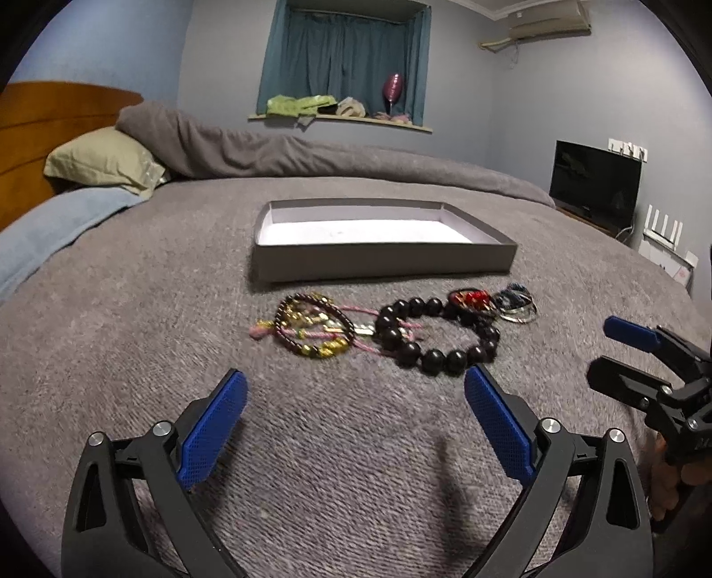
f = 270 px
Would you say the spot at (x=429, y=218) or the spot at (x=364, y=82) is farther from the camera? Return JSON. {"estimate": "spot at (x=364, y=82)"}
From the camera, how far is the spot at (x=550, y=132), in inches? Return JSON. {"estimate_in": 56.7}
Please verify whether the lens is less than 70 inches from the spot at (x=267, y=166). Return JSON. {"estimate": true}
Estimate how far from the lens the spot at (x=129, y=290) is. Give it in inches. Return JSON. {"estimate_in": 7.9}
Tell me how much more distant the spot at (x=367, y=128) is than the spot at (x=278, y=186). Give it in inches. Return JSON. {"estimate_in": 54.5}
